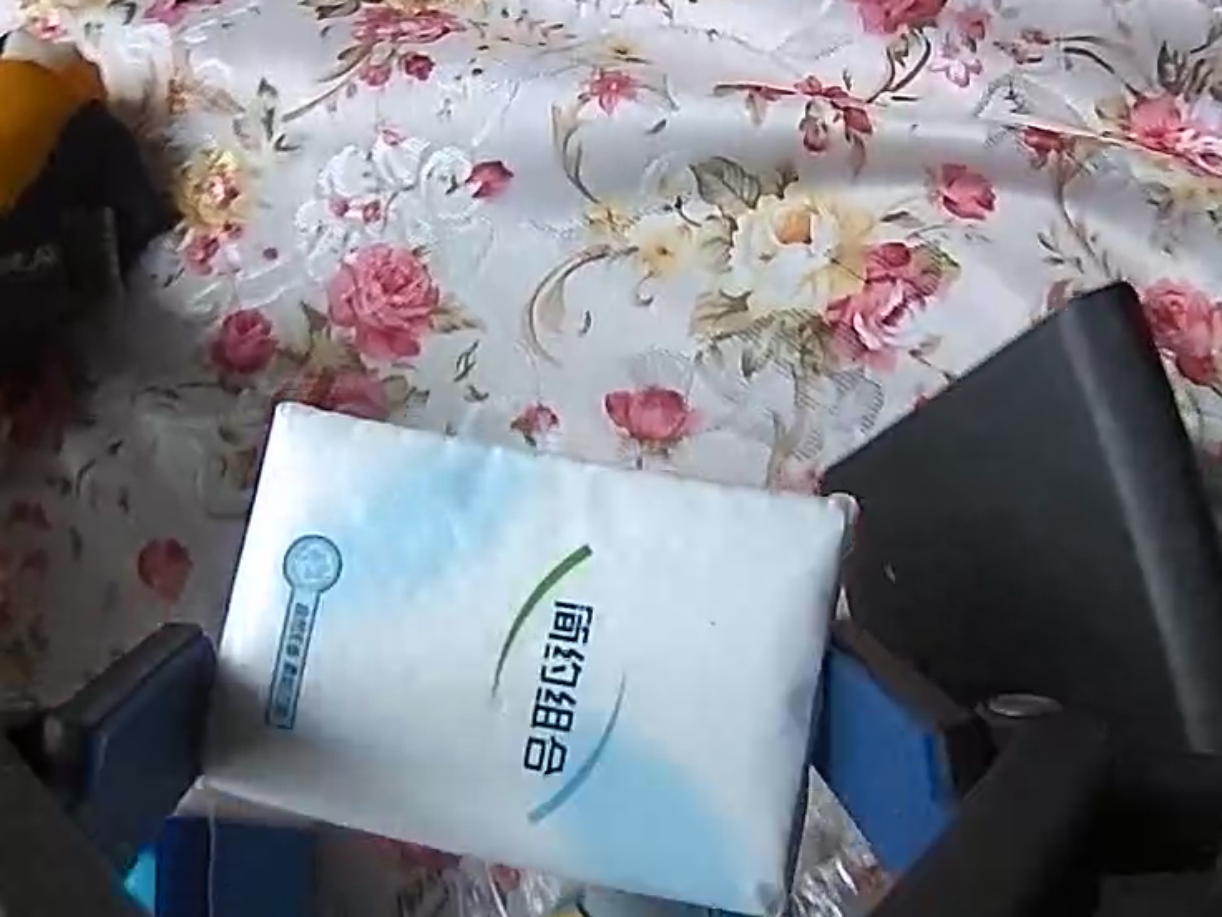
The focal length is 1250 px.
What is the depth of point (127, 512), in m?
0.244
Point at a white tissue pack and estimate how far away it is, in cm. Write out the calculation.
Pixel: (525, 660)
Endpoints: (228, 609), (812, 710)
Apparent span = √((812 − 228)² + (710 − 609)²) = 593 px
Physical span ≈ 6.3 cm
Depth = focal length × physical span ÷ apparent span = 1250 × 6.3 ÷ 593 = 13.3 cm
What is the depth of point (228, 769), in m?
0.126
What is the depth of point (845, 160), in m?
0.233
